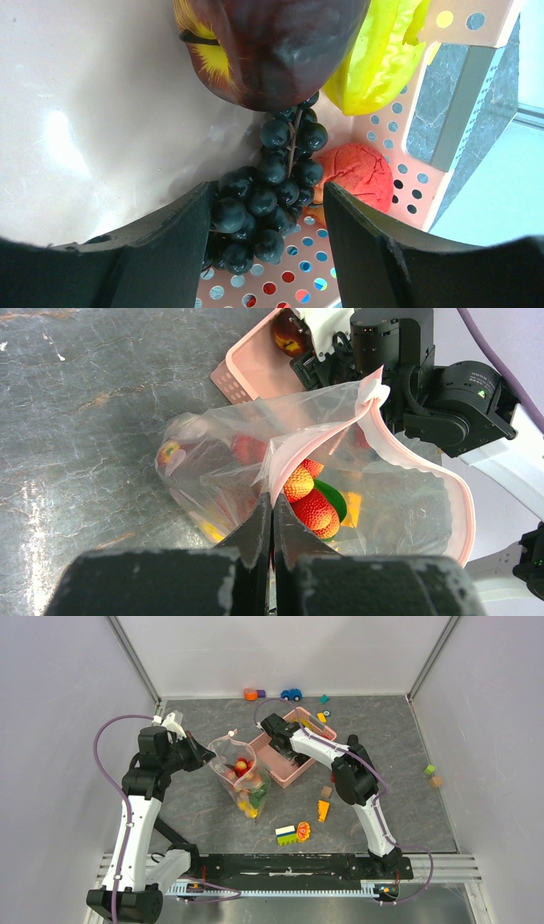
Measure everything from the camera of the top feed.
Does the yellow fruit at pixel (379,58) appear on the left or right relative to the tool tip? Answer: Confirmed: right.
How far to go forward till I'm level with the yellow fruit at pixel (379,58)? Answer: Approximately 5 centimeters.
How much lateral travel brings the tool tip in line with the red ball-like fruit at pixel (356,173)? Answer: Approximately 6 centimeters to the right.
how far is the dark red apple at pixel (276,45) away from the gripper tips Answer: Around 8 centimeters, I'd say.
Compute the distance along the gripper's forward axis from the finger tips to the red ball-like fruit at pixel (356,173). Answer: About 3 centimeters.
